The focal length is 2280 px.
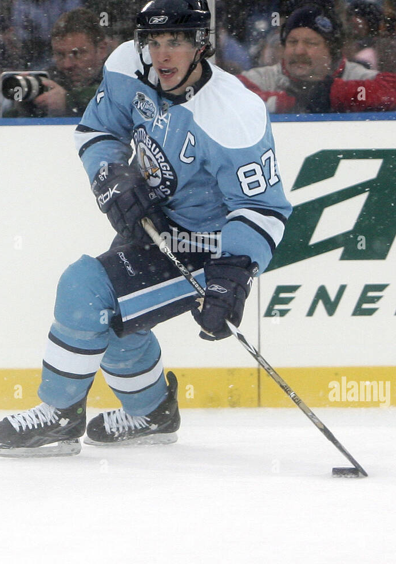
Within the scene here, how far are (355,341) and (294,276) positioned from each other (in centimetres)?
30

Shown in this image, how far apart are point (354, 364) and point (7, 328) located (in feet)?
3.84

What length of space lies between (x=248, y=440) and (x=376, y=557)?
100 inches

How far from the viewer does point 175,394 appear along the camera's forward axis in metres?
6.80

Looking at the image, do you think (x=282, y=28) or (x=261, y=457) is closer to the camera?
(x=261, y=457)

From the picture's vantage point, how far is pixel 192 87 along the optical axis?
6282 millimetres

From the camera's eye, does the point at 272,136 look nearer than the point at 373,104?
Yes

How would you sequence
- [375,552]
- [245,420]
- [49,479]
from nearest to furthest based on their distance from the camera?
[375,552] → [49,479] → [245,420]

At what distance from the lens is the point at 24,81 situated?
7.73m

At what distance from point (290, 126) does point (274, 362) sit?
2.59 feet

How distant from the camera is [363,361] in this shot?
768 centimetres

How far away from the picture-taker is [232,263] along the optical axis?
5.88 metres

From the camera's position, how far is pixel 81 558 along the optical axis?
4225 mm

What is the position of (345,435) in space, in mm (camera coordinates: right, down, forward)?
(444, 460, 6867)

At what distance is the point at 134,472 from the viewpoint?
589 cm

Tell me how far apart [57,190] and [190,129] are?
4.88ft

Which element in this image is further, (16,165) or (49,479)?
(16,165)

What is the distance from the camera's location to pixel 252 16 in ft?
25.6

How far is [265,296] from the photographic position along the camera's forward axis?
7.62 m

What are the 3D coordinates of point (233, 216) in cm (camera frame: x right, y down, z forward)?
(9, -17, 603)

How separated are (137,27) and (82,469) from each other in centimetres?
123

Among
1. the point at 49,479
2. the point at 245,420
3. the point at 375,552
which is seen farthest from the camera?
the point at 245,420

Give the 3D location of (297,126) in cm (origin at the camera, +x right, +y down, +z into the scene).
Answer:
(33, -52, 766)
